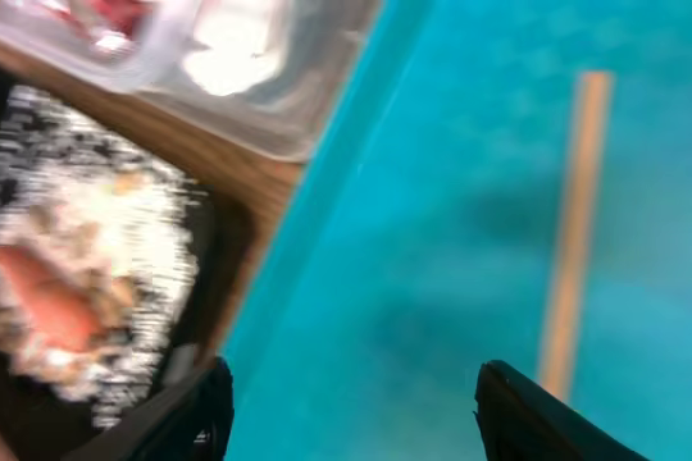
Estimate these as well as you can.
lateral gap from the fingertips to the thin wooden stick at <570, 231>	8.3 cm to the right
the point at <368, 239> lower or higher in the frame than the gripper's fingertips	higher
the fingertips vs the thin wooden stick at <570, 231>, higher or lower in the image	lower
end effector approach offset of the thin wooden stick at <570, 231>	7.3 cm
